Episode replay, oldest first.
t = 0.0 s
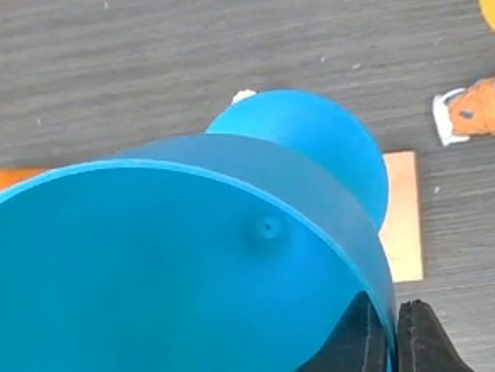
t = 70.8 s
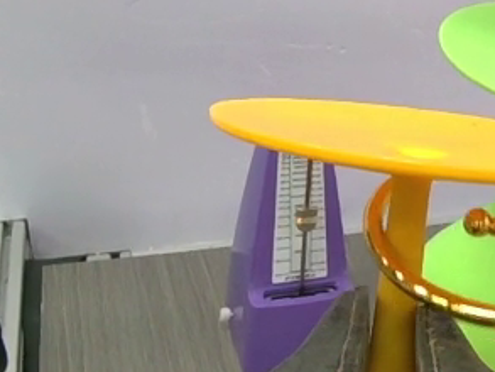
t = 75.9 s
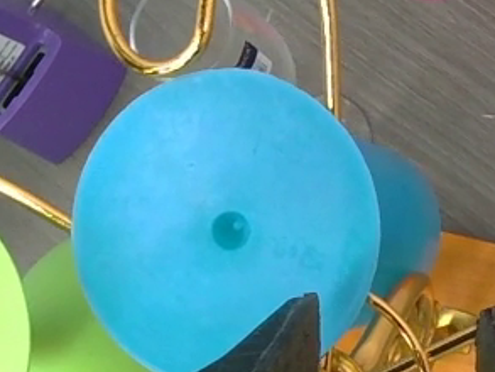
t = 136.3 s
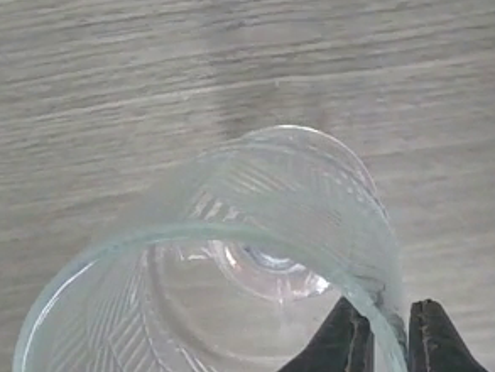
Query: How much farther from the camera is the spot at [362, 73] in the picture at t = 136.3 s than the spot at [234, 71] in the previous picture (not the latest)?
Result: 92 millimetres
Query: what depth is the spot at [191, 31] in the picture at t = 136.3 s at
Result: 278 millimetres
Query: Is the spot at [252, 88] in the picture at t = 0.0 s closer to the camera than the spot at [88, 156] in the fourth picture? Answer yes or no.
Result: no
